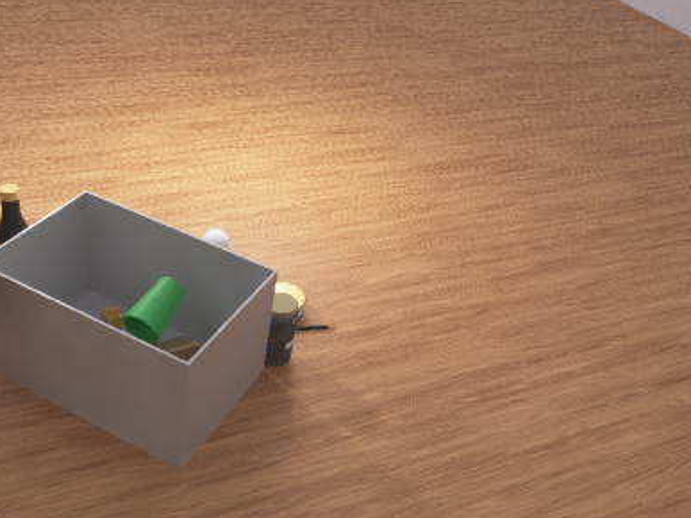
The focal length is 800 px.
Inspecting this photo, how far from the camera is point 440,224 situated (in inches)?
74.08

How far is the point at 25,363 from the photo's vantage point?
1.23m

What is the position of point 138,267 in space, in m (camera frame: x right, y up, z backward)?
(-0.366, -0.014, -1.394)

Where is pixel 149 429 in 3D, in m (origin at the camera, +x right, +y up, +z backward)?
(-0.293, -0.255, -1.177)

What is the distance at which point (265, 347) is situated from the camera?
4.453 feet

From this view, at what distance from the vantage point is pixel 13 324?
3.911 ft

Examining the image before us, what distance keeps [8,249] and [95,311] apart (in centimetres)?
25.8

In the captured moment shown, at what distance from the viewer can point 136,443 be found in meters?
1.21

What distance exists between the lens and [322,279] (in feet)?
5.37

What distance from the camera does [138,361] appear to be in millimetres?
1108

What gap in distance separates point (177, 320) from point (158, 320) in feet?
0.58

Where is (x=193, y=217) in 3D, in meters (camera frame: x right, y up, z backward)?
(-0.333, 0.092, -1.737)

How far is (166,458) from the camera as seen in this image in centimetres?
119.3

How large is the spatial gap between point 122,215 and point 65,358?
28.4 cm

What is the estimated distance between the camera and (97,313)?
4.700 feet
